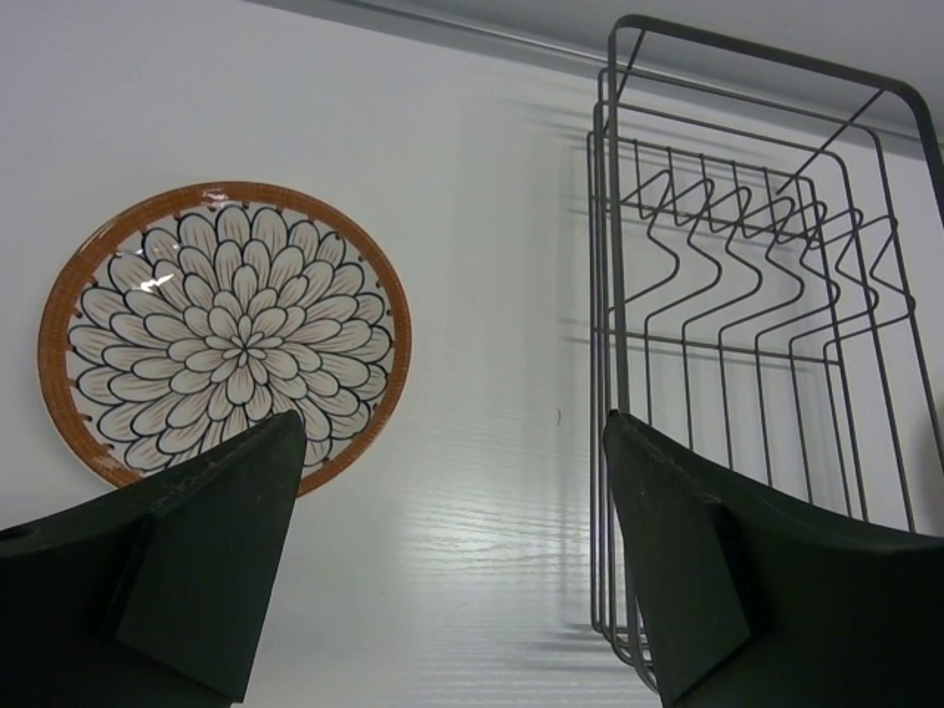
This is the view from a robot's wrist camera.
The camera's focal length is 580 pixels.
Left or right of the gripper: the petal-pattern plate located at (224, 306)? Left, I think.
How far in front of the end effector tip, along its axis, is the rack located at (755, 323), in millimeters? 228mm or so.
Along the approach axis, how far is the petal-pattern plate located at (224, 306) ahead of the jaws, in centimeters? The petal-pattern plate located at (224, 306): 17.8cm.
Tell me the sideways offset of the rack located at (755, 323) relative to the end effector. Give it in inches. I'd say 9.0in to the right.
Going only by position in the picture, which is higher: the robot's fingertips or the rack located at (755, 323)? The rack located at (755, 323) is higher in the picture.
